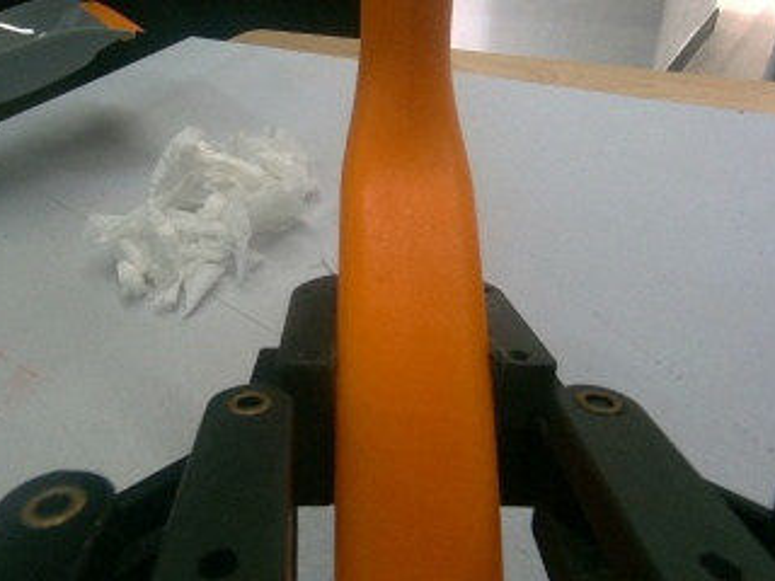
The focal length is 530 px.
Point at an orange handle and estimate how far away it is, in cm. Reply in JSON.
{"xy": [415, 441], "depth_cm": 7.0}
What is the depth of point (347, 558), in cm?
6.8
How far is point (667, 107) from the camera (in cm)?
34.9
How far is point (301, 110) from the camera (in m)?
0.44
